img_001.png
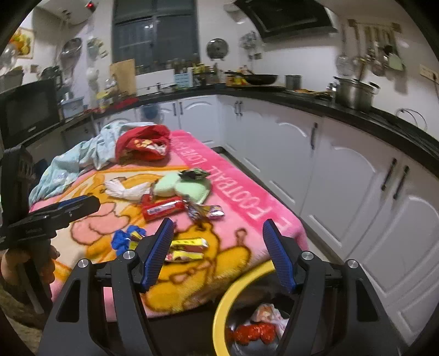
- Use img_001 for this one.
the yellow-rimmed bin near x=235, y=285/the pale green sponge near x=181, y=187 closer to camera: yellow-rimmed bin
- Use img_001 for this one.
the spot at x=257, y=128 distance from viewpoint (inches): 43.8
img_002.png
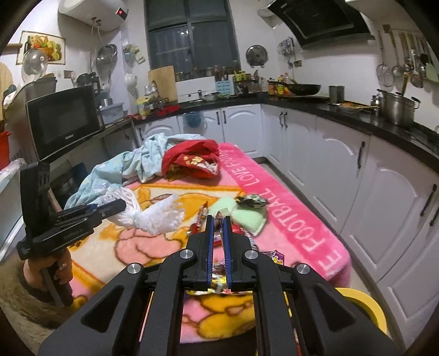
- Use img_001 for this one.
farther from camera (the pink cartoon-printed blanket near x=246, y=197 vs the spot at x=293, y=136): spot at x=293, y=136
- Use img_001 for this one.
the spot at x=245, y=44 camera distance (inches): 62.9
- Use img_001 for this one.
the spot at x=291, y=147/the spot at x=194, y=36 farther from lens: spot at x=194, y=36
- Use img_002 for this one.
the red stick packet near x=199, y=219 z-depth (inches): 14.9
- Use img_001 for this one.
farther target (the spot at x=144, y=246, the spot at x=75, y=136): spot at x=75, y=136
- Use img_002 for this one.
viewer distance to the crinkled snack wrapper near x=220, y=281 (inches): 9.0
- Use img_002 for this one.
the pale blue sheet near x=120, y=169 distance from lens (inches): 23.4
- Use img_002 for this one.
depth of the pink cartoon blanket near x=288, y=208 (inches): 15.7
